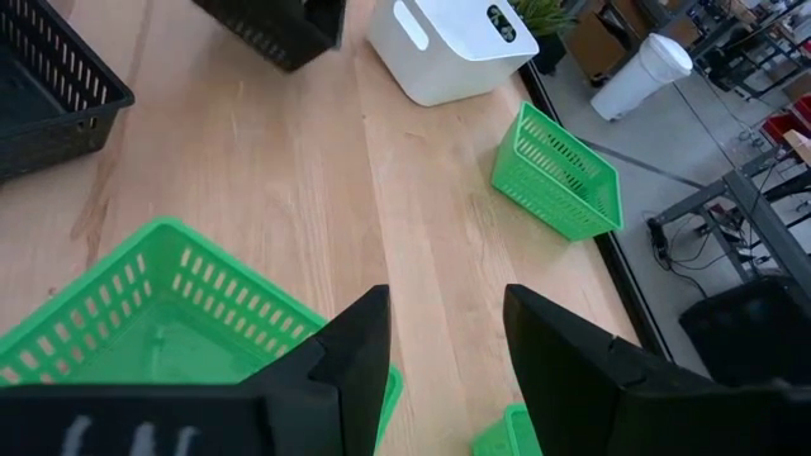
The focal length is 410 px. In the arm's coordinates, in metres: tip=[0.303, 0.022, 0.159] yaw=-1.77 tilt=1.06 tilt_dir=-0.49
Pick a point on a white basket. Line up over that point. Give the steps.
White basket: at (446, 52)
Spot straight below the gripper: (293, 418)
Error right in the picture ≈ 0.078 m
Error up in the picture ≈ 0.326 m
Picture right, in the arm's axes = (cos(yaw), sin(yaw)) = (cos(-1.77), sin(-1.77)) = (-0.198, -0.980)
Picture up, in the arm's axes = (-sin(yaw), cos(yaw)) = (0.980, -0.198)
Move = error right * picture right + error up * picture up = 0.078 * (-0.198, -0.980) + 0.326 * (0.980, -0.198) = (0.304, -0.141) m
Goal = tip + move = (0.303, 0.022) + (0.304, -0.141) = (0.607, -0.119) m
Length of the move = sqrt(0.304^2 + (-0.141)^2) = 0.335 m
Lined up already (within 0.02 m)? 0.335 >= 0.02, so no
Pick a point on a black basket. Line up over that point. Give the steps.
Black basket: at (63, 94)
Spot straight below the gripper: (293, 418)
Error right in the picture ≈ -0.177 m
Error up in the picture ≈ 0.165 m
Picture right, in the arm's axes = (cos(yaw), sin(yaw)) = (cos(-1.77), sin(-1.77)) = (-0.198, -0.980)
Picture up, in the arm's axes = (-sin(yaw), cos(yaw)) = (0.980, -0.198)
Move = error right * picture right + error up * picture up = -0.177 * (-0.198, -0.980) + 0.165 * (0.980, -0.198) = (0.197, 0.141) m
Goal = tip + move = (0.303, 0.022) + (0.197, 0.141) = (0.500, 0.163) m
Length of the move = sqrt(0.197^2 + 0.141^2) = 0.242 m
Lined up already (within 0.02 m)? 0.242 >= 0.02, so no
